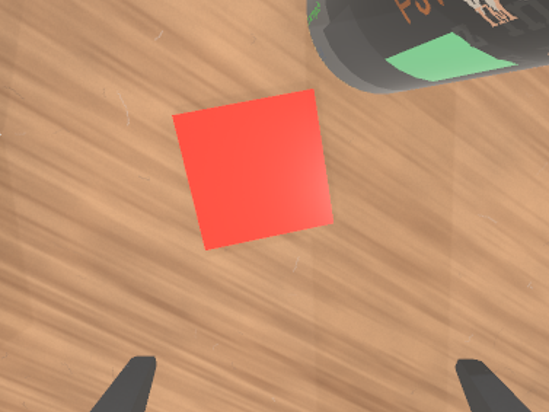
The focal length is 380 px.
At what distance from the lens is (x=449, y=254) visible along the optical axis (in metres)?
0.186

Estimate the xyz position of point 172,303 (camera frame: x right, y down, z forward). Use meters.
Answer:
(-0.048, 0.046, 0.175)

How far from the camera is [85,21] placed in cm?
14.6

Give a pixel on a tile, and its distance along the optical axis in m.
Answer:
[255,168], 0.164 m

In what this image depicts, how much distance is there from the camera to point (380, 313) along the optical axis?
18.9 cm

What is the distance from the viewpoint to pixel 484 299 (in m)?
0.194

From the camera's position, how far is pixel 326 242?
6.98 inches

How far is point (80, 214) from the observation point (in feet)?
0.529

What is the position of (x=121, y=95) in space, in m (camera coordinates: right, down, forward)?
(-0.062, -0.044, 0.153)

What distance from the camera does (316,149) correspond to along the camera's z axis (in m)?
0.165

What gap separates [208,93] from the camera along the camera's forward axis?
0.157 meters
